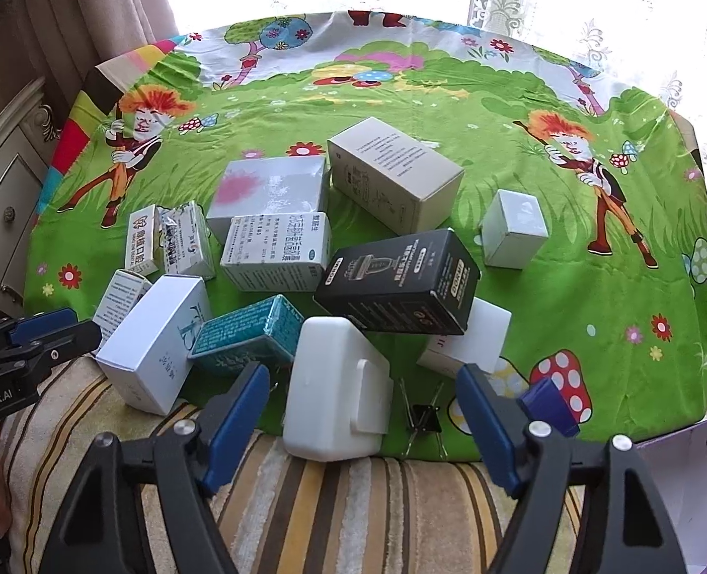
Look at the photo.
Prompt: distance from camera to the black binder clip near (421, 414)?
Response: Roughly 157 mm.

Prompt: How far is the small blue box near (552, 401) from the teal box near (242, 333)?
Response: Roughly 186 mm.

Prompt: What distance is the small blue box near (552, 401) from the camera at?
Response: Roughly 153 mm.

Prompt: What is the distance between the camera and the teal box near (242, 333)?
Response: Roughly 155 mm.

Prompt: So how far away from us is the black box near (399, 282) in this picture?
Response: Roughly 142 mm.

